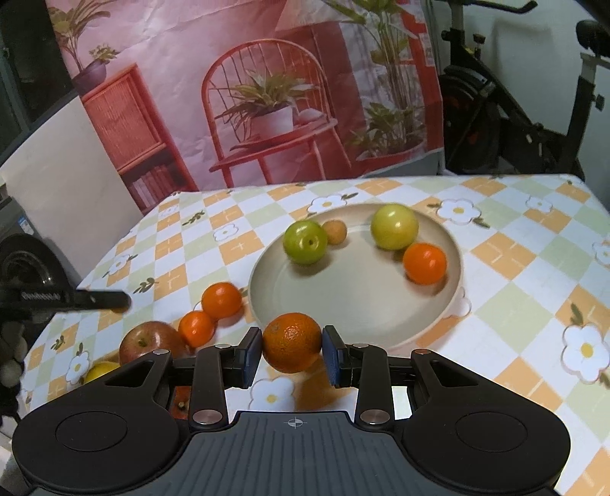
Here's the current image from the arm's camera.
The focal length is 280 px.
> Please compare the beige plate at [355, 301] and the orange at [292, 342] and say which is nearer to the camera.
the orange
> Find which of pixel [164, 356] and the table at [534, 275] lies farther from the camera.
the table at [534, 275]
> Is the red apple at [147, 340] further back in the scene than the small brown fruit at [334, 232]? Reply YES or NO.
NO
